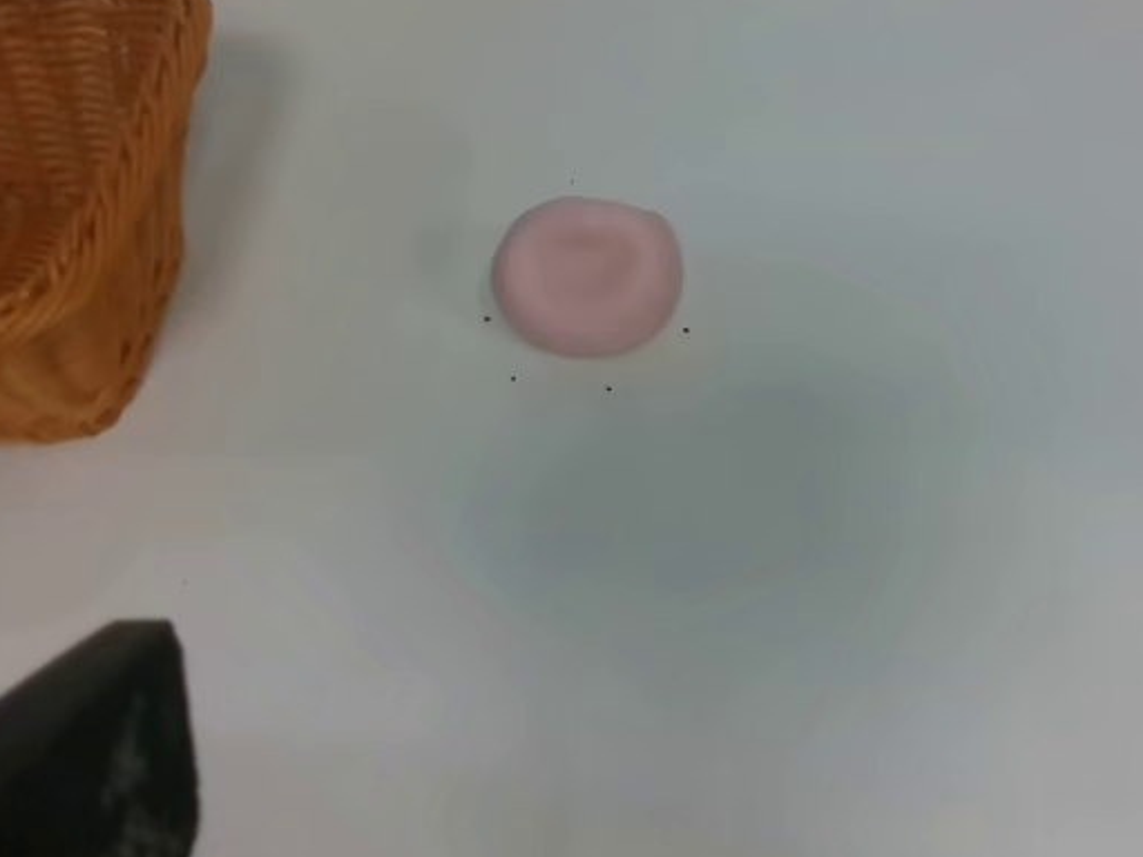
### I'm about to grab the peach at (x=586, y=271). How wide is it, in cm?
Approximately 7.0 cm

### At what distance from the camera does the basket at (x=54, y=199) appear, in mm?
Approximately 556 mm

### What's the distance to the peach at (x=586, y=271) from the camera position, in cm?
Approximately 49.3 cm

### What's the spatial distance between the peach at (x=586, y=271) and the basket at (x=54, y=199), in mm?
Approximately 229 mm

